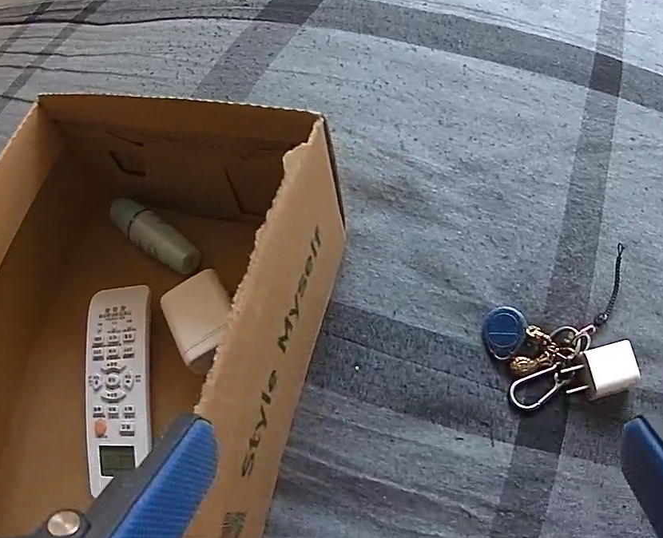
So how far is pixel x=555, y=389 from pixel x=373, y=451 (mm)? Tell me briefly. Somewhere around 113 mm.
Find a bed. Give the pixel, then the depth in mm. x=512, y=58, 381 mm
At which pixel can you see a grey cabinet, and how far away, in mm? I can't answer that: there isn't a grey cabinet in the photo.
